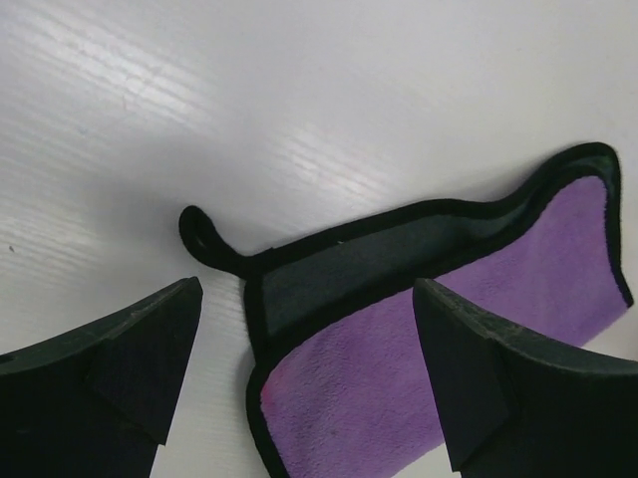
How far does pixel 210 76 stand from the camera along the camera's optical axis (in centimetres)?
16.3

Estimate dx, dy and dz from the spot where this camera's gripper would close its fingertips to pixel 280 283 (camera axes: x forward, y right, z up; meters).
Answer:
(0.045, -0.015, -0.003)

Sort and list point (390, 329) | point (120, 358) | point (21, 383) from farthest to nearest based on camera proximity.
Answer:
point (390, 329) → point (120, 358) → point (21, 383)

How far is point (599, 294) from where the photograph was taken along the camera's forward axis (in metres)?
0.295

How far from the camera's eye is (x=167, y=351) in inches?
4.68

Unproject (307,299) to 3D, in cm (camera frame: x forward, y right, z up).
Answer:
(20.2, -0.7, -2.8)

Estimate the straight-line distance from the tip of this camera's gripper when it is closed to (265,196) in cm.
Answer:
5.5

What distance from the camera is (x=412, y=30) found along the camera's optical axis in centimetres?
19.1

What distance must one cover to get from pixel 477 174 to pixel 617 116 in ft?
0.401

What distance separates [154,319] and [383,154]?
0.455 ft

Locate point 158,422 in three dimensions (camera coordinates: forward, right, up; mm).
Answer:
(112, -47, -52)

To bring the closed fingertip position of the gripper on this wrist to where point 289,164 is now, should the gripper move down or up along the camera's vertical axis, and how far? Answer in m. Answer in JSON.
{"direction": "up", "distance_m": 0.054}

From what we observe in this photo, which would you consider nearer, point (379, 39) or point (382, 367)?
point (379, 39)

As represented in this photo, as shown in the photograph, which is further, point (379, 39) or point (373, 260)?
point (373, 260)

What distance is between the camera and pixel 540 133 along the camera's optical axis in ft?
0.781

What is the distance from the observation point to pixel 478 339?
0.091 meters

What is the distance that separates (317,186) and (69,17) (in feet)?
0.384

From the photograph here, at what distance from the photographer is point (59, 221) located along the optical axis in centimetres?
15.4

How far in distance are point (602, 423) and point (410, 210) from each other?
16.5 centimetres

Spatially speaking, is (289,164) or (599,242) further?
(599,242)

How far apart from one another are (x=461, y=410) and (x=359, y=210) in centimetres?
11.9

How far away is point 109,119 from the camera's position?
153 mm

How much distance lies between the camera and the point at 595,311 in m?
0.297

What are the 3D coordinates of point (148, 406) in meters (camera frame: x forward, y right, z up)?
(0.105, -0.047, -0.044)

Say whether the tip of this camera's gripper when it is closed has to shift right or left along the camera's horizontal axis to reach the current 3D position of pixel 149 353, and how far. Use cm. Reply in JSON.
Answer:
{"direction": "left", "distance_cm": 4.2}

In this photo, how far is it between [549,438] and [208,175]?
152 millimetres

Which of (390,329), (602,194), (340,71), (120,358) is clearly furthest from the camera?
(602,194)
